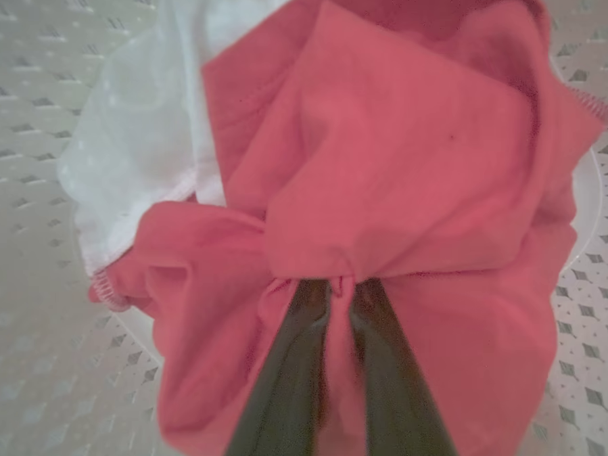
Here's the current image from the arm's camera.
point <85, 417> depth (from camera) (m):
0.168
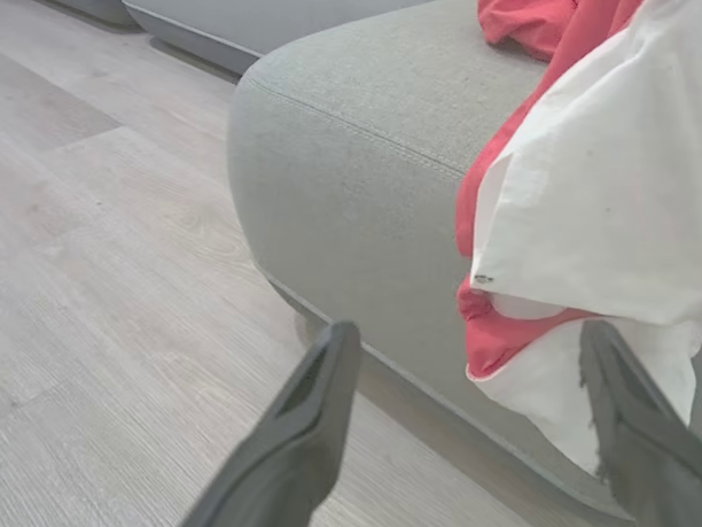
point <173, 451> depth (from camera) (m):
0.651
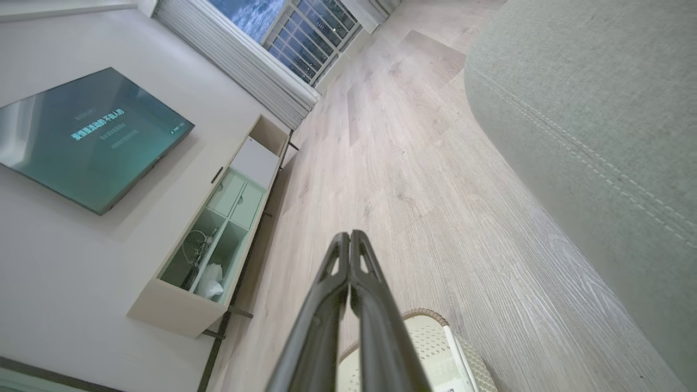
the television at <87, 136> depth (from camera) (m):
1.562
